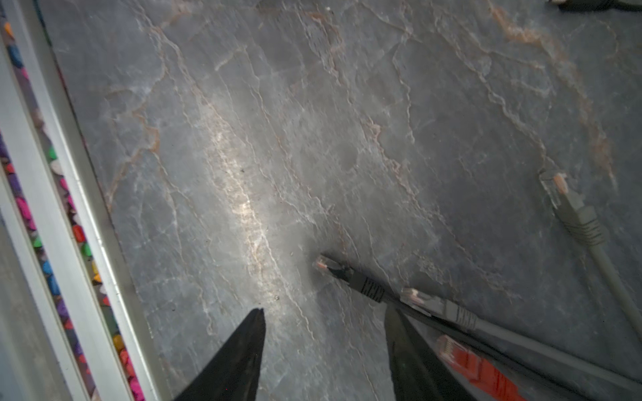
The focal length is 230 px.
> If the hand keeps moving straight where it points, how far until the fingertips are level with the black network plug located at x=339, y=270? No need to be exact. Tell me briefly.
3 cm forward.
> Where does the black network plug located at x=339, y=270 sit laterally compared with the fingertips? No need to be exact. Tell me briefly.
1 cm right.
